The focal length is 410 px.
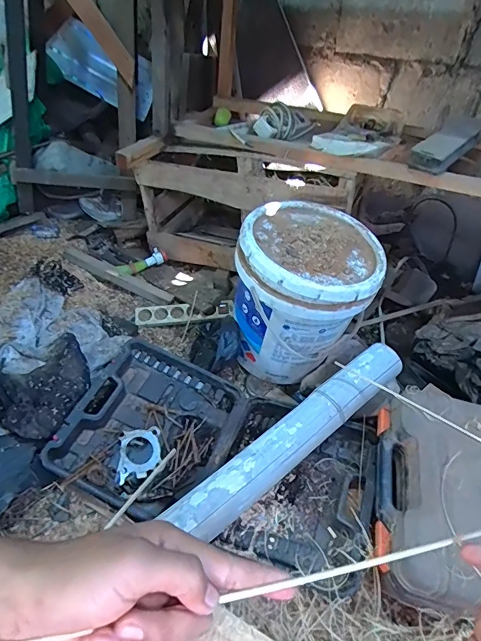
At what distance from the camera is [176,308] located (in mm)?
1132

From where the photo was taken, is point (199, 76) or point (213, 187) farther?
point (199, 76)

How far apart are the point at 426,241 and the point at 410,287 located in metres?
0.25

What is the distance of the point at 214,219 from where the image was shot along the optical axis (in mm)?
1544

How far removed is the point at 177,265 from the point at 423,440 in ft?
2.85

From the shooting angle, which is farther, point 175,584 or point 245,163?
point 245,163

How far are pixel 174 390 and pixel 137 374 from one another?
8.7 centimetres

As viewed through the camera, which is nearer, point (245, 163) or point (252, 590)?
point (252, 590)

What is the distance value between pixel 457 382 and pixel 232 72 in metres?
1.07

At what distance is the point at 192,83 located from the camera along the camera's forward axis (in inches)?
51.96

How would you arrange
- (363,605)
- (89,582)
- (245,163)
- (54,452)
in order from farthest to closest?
(245,163)
(54,452)
(363,605)
(89,582)

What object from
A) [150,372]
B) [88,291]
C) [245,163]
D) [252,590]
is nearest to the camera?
[252,590]

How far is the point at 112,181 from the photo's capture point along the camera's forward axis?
1.38m

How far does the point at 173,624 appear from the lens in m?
0.22

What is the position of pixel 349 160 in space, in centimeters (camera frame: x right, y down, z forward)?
(23.9, -35.0, 90.0)

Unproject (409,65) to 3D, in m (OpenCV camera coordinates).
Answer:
(0.498, -0.755, 1.214)

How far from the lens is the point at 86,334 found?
3.223 feet

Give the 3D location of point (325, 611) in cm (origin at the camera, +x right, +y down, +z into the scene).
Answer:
(13.1, 44.9, 63.3)

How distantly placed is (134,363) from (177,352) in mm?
196

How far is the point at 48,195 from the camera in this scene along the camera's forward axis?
1324 millimetres

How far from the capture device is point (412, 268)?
126.5cm

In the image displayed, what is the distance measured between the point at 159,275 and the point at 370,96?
2.891 ft

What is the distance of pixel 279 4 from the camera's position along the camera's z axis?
4.148 feet
